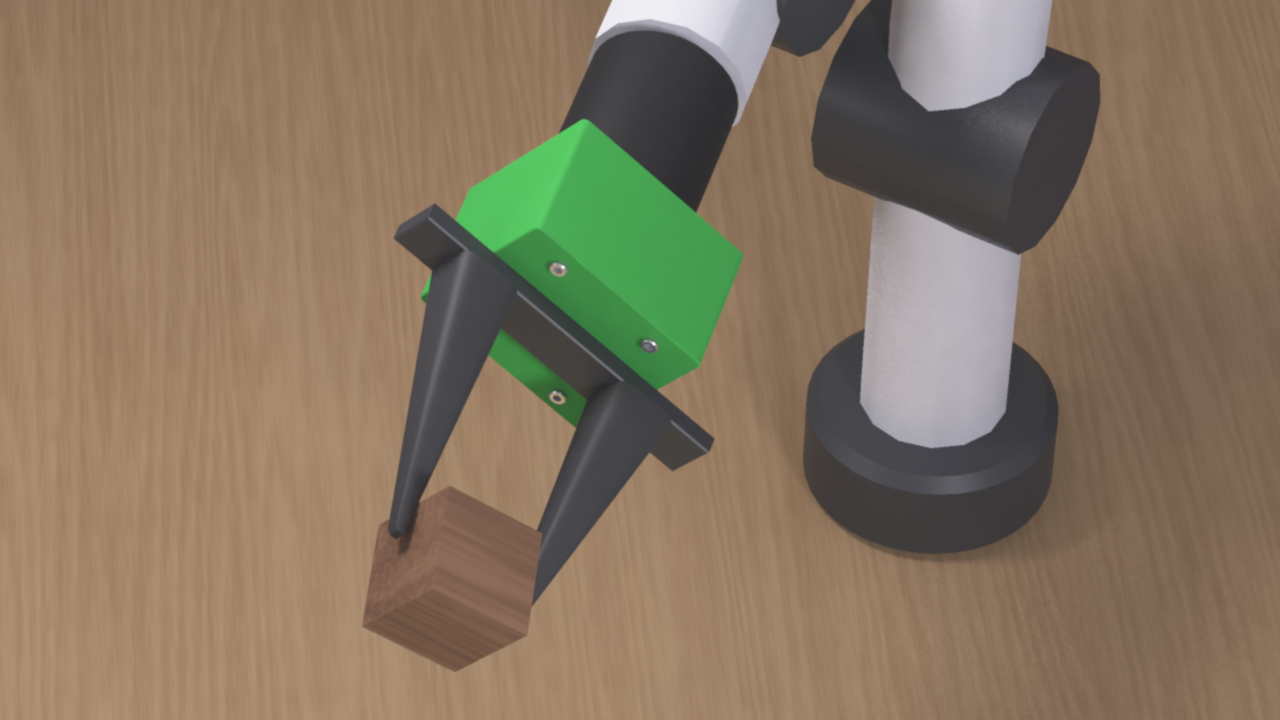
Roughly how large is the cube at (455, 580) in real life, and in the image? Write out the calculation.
Real span ≈ 4.7 cm
Edge pixels: (376, 541), (529, 618)
Span in the image = √((529 − 376)² + (618 − 541)²) = 171 px
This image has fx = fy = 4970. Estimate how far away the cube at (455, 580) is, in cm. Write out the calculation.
Depth = focal length × real span ÷ span in the image = 4970 × 4.7 ÷ 171 = 136.6 cm
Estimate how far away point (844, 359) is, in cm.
160.2
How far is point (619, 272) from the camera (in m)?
1.334
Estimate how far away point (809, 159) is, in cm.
172.4
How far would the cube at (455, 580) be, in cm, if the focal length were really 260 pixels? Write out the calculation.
Depth = focal length × real span ÷ span in the image = 260 × 4.7 ÷ 171 = 7.1 cm
